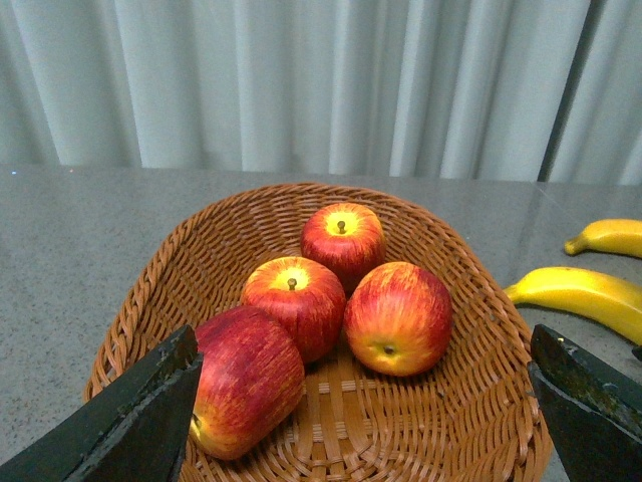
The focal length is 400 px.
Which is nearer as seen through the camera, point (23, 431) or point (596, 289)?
point (23, 431)

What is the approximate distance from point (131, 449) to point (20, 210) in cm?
55.0

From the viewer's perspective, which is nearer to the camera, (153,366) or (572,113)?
(153,366)

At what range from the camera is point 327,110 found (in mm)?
613

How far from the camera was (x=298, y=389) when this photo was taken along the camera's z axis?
21.5 cm

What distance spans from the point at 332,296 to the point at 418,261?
121mm

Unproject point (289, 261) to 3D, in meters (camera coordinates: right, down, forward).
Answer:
(-0.021, 0.010, 0.271)

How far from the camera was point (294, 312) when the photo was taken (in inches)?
9.36

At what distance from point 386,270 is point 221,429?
0.13 meters

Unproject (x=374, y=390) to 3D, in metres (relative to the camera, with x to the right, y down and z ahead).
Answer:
(0.035, 0.092, 0.257)

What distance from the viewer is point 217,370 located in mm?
189

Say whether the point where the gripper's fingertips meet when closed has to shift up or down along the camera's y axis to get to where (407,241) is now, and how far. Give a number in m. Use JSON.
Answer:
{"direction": "up", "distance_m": 0.026}

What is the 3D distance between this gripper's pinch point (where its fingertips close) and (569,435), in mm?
51

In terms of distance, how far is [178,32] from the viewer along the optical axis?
0.56 meters

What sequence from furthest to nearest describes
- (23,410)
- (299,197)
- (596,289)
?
(299,197), (596,289), (23,410)

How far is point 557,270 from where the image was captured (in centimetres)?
35.4

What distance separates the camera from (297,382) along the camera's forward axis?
0.21 meters

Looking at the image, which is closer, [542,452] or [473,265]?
[542,452]

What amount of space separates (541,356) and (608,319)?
0.991 ft

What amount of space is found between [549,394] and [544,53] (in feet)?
1.99

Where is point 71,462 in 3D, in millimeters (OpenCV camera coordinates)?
(-38, 33, 60)

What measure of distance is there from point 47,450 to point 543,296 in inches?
14.52

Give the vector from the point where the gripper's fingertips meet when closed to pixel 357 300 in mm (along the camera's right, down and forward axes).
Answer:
(14, 12, 146)

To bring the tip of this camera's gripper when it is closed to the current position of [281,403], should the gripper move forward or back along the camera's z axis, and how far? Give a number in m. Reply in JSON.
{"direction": "forward", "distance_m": 0.102}

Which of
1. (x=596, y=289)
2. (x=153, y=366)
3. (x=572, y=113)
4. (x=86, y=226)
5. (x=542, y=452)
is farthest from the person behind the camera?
(x=572, y=113)

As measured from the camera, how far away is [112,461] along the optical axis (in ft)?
0.22

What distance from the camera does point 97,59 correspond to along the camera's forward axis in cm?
58.7
